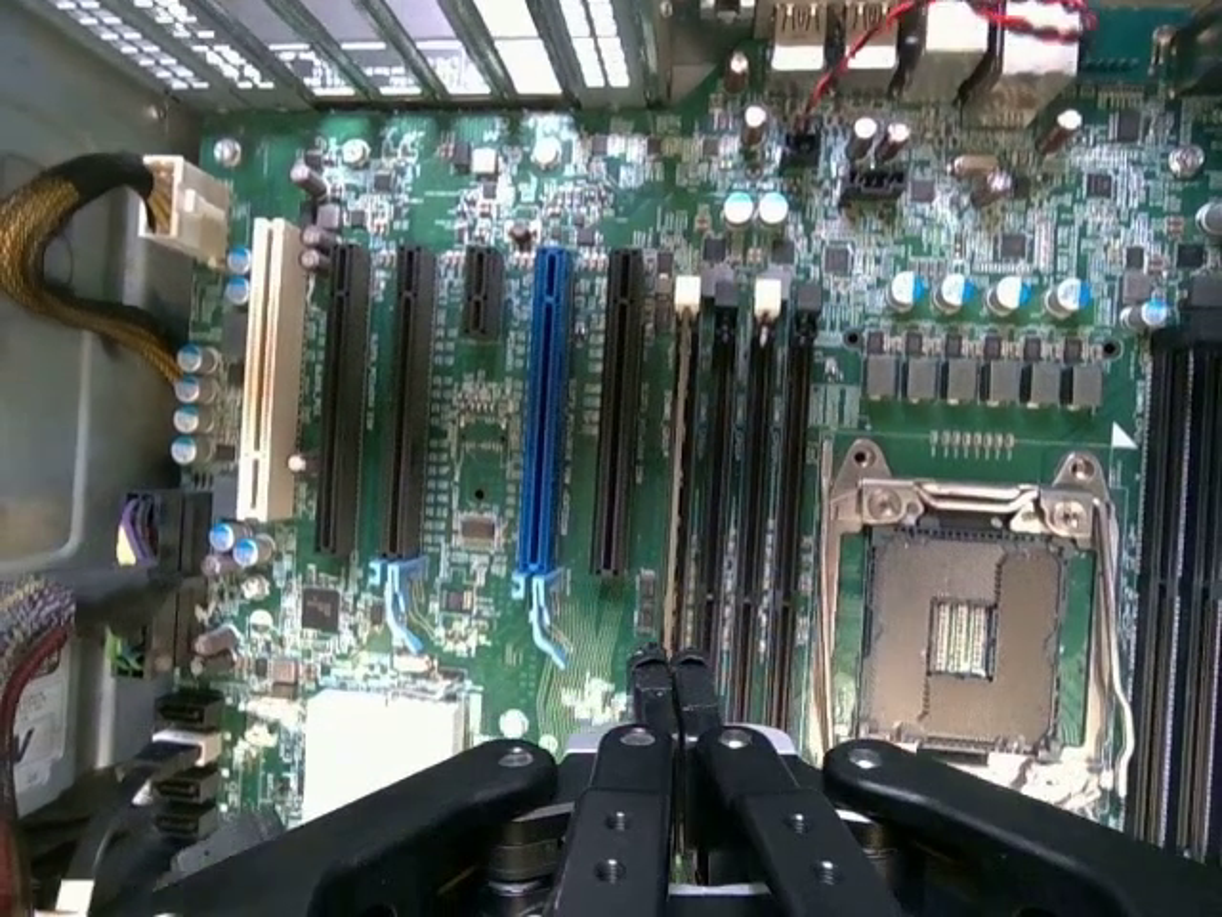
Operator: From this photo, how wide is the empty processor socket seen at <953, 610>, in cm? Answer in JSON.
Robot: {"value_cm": 4.9}
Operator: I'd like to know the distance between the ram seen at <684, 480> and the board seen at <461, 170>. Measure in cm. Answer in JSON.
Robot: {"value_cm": 11.1}
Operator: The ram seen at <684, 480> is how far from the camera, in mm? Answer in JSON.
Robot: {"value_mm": 208}
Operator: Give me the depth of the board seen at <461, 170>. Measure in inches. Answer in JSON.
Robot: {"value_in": 8.6}
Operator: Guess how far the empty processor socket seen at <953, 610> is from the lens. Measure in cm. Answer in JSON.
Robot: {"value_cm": 20.0}
